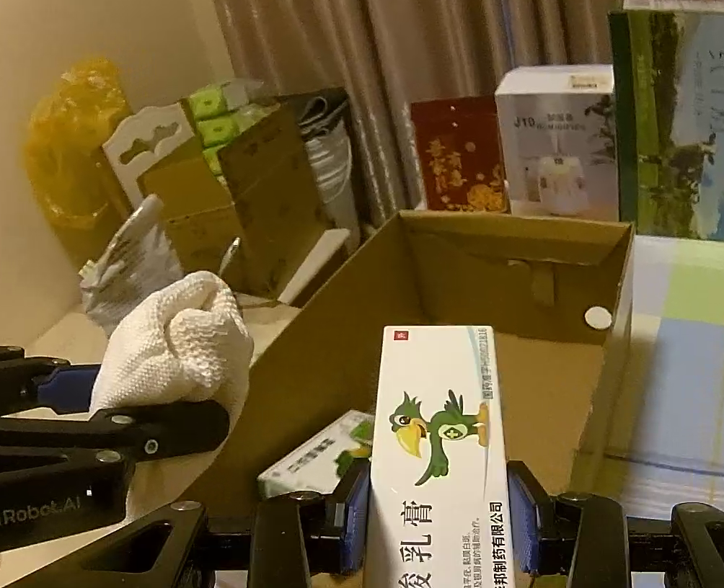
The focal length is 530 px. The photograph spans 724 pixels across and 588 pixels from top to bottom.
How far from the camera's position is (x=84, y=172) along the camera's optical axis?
1340mm

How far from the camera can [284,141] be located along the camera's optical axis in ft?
4.569

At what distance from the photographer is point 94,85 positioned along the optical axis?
135.6 cm

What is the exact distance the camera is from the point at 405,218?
0.487m

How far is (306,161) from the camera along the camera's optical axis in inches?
59.22

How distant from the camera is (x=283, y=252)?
1.388 m

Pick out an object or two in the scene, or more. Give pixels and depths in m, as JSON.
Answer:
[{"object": "green parrot", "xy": [440, 457], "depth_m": 0.129}, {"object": "small green-and-white carton", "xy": [310, 464], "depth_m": 0.359}, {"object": "humidifier box", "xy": [552, 141], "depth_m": 0.572}, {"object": "red box", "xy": [458, 155], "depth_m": 0.648}]

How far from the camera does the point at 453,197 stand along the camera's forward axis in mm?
683

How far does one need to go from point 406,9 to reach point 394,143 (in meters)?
0.451

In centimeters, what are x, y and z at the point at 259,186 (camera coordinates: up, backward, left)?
(26.1, -128.4, 25.3)

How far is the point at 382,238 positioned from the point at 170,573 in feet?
1.373

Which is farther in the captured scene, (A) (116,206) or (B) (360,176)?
(B) (360,176)

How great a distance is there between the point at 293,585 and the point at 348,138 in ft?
5.515

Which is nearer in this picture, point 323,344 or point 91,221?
point 323,344

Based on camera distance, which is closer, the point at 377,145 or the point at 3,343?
the point at 3,343

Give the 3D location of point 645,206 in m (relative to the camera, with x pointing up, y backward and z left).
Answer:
(0.108, -0.560, -0.325)

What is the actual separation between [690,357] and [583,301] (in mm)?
114

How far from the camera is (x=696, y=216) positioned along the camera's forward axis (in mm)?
532
